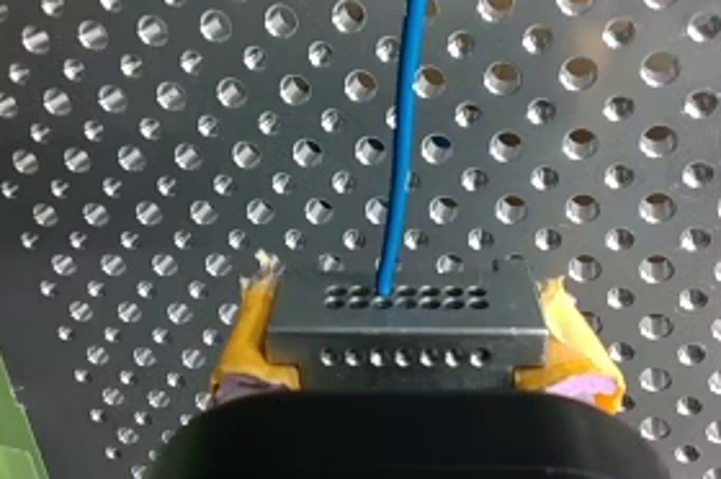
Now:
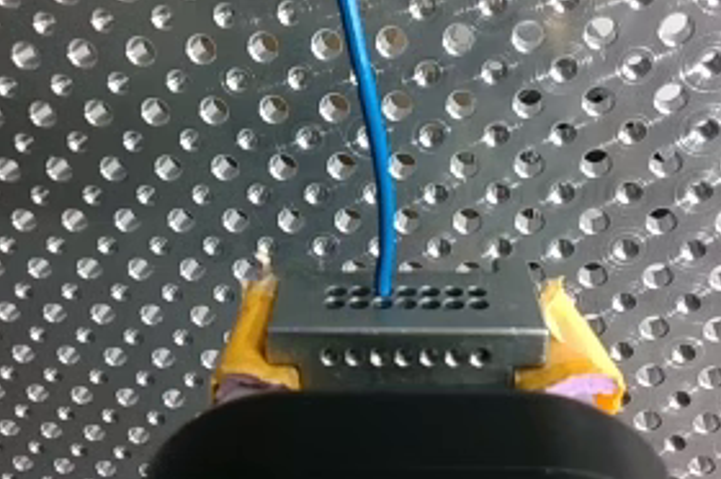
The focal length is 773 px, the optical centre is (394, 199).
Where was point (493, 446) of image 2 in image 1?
on the gripper
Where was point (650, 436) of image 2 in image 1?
out of view
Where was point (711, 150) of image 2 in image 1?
out of view
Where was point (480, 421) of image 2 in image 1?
on the gripper
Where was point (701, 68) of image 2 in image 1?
out of view
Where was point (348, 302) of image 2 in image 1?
on the gripper
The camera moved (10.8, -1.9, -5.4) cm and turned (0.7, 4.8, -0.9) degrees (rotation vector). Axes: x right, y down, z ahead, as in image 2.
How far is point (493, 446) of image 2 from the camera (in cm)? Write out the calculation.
Same point in image 1: it moves with the camera, so can't triangulate
Depth ≈ 8.3 cm
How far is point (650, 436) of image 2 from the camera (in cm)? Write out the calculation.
Same point in image 1: out of view, so can't triangulate
Depth ≈ 28.0 cm
